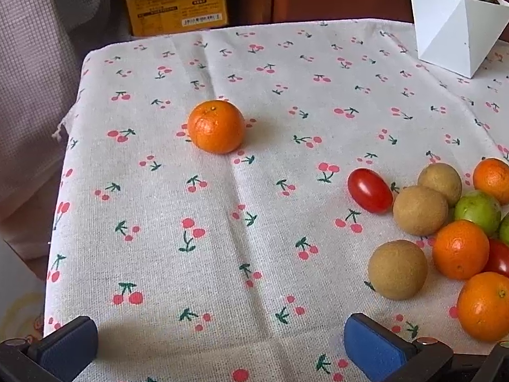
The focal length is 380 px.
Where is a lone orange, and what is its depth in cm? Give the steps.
Pixel: (215, 126)
Edges: (187, 127), (246, 127)
Apparent size = 246 - 187 = 59 px
Actual size: about 3.3 cm
Depth = focal length * actual size / apparent size = 380 * 3.3 / 59 = 21.3 cm
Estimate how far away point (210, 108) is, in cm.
20.2
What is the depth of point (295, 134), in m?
0.23
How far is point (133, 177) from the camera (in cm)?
20.6
